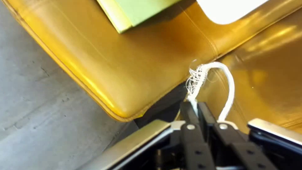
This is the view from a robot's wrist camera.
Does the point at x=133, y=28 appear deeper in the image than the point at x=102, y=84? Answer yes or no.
Yes
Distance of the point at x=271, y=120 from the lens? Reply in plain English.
The picture puts the point at x=271, y=120 at a depth of 48.5 cm.
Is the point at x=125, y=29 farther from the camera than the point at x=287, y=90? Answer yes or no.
No
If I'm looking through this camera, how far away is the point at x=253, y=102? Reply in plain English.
By my estimate, the point at x=253, y=102 is 47.9 cm from the camera.
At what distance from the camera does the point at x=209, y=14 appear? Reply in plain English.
Relative to the camera, the point at x=209, y=14 sits at a depth of 29.2 cm.
